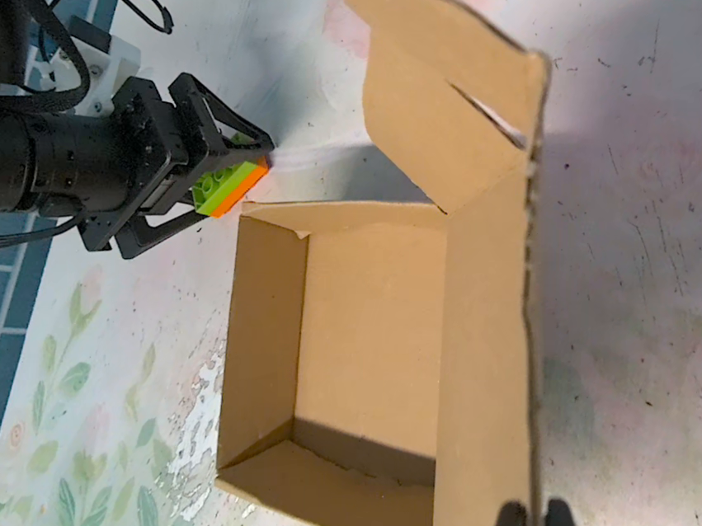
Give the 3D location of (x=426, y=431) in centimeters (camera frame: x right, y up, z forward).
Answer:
(4.5, -9.1, 33.1)

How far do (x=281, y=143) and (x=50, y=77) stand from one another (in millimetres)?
146

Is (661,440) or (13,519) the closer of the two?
(661,440)

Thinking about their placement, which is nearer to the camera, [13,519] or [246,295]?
[246,295]

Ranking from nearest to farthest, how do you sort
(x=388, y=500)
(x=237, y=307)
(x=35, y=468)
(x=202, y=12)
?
(x=388, y=500) < (x=237, y=307) < (x=202, y=12) < (x=35, y=468)

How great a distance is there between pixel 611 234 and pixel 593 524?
133 mm

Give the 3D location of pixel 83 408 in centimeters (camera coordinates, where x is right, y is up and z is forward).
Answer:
(-22.6, -12.0, 61.9)

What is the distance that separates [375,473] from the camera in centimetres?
35.6

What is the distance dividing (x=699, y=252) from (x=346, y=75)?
11.76 inches

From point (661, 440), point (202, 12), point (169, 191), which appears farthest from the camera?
point (202, 12)

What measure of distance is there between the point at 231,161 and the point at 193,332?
0.155m

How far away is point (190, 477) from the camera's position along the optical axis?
487 millimetres

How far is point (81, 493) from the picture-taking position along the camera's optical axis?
59.4 cm

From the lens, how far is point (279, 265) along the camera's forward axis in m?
0.399

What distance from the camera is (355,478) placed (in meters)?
0.357

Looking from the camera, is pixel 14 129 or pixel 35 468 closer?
pixel 14 129

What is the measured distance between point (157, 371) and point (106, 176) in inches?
7.89

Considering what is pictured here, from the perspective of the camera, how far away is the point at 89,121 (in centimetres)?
39.5

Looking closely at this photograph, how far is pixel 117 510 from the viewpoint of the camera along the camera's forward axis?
54.8cm

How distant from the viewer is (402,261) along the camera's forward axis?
0.350 metres

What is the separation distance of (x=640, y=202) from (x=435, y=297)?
129 mm

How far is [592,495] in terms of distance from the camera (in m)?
0.258

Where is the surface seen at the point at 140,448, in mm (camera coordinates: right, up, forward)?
(-157, -138, 541)
